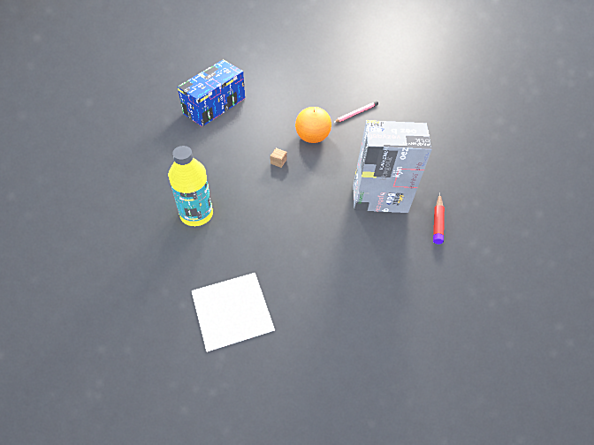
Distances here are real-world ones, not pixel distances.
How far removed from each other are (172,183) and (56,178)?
0.301m

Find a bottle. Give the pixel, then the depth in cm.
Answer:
(190,188), 74.4 cm

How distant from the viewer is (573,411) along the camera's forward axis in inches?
25.83

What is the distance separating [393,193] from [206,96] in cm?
43.3

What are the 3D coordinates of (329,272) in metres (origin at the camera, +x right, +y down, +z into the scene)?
(0.055, 0.085, 0.778)

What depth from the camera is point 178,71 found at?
3.604ft

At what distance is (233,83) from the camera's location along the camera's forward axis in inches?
38.73

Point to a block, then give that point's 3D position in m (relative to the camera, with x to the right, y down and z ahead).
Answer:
(278, 157), at (-0.036, -0.128, 0.902)

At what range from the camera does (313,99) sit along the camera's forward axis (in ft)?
3.449

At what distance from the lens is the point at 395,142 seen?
2.411 feet

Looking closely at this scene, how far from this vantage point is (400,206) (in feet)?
2.772

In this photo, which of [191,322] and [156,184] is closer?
[191,322]

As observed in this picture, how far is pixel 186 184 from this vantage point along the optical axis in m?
0.737

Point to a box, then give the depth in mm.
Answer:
(211,92), 945 mm

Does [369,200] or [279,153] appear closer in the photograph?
[369,200]

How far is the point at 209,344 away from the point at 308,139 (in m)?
0.457

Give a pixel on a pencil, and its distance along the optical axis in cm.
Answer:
[356,111], 101.6 cm

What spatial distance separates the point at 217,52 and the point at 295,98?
0.866 feet

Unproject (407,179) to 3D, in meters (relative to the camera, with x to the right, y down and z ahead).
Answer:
(0.190, -0.073, 0.787)

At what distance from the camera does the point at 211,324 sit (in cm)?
71.2
